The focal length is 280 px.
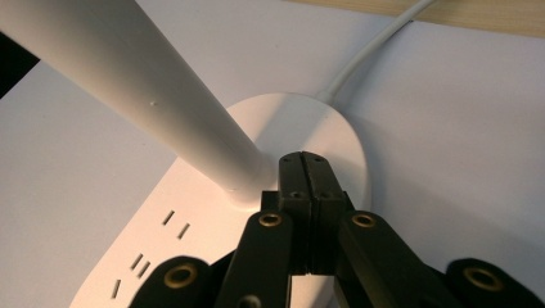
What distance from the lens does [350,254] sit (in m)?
0.06

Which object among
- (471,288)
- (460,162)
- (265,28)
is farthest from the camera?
(265,28)

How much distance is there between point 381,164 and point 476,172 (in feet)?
0.13

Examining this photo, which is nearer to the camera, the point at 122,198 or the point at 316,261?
the point at 316,261

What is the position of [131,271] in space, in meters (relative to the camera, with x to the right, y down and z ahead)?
(-0.065, 0.055, 0.129)

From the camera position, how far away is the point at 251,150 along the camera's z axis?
0.10 m

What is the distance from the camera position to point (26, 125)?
0.30m

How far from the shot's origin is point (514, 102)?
132 millimetres

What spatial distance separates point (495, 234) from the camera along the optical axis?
0.367 ft

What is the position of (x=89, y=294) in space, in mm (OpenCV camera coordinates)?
(-87, 67, 132)

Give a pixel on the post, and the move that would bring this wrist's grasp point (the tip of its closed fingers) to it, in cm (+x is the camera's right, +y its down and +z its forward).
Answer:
(160, 90), offset (-3.6, -2.2, -4.6)

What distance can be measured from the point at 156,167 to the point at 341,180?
5.46 inches

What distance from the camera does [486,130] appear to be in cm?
13.1

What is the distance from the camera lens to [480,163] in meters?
0.12

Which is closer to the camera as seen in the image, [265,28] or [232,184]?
[232,184]

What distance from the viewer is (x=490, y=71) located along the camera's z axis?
14.3 centimetres

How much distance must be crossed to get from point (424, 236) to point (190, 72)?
115mm

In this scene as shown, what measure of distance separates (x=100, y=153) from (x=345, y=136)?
0.20 meters
